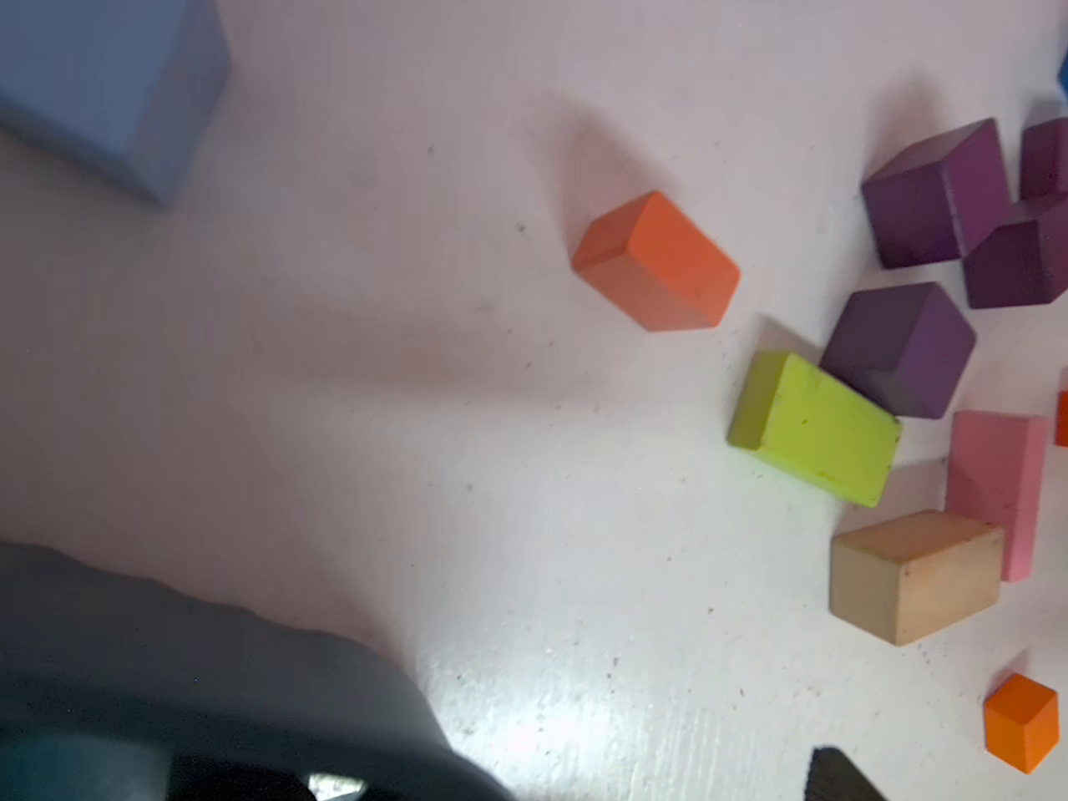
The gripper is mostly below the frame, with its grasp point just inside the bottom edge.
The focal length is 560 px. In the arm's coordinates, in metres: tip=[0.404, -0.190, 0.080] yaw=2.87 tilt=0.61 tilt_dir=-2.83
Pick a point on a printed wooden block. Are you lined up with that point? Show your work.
Printed wooden block: at (807, 423)
Going straight down, the gripper lands at: (501, 636)
Gap right in the image: about 0.091 m
Gap up in the image: about 0.049 m
Image right, in the arm's axes = (cos(yaw), sin(yaw)) = (cos(2.87), sin(2.87)) = (-0.963, 0.268)
Image up, in the arm's axes = (-sin(yaw), cos(yaw)) = (-0.268, -0.963)
Move = gap right * image right + gap up * image up = 0.091 * (-0.963, 0.268) + 0.049 * (-0.268, -0.963) = (-0.101, -0.023) m
New position = tip + move = (0.404, -0.190) + (-0.101, -0.023) = (0.303, -0.213) m
Length of the move = sqrt((-0.101)^2 + (-0.023)^2) = 0.104 m
Lined up (within 0.02 m)? 0.104 >= 0.02, so no
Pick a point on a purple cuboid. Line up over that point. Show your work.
Purple cuboid: at (901, 343)
Going straight down, the gripper lands at: (501, 636)
Gap right in the image: about 0.115 m
Gap up in the image: about 0.071 m
Image right, in the arm's axes = (cos(yaw), sin(yaw)) = (cos(2.87), sin(2.87)) = (-0.963, 0.268)
Image up, in the arm's axes = (-sin(yaw), cos(yaw)) = (-0.268, -0.963)
Move = gap right * image right + gap up * image up = 0.115 * (-0.963, 0.268) + 0.071 * (-0.268, -0.963) = (-0.130, -0.038) m
New position = tip + move = (0.404, -0.190) + (-0.130, -0.038) = (0.274, -0.228) m
Length of the move = sqrt((-0.130)^2 + (-0.038)^2) = 0.135 m
Lined up already (within 0.02 m)? 0.135 >= 0.02, so no
